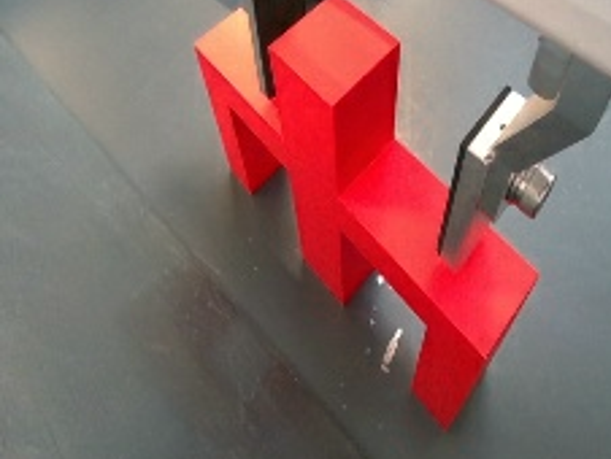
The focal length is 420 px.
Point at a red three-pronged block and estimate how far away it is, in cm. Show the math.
Position in the image: (363, 203)
Edges: (237, 12), (502, 336)
Apparent size = √((502 - 237)² + (336 - 12)²) = 419 px
Actual size ≈ 15.3 cm
Distance = focal length · actual size / apparent size = 420 · 15.3 / 419 = 15.3 cm
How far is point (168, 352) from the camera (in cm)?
15.8
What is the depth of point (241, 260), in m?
0.221
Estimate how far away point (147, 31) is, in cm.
30.1
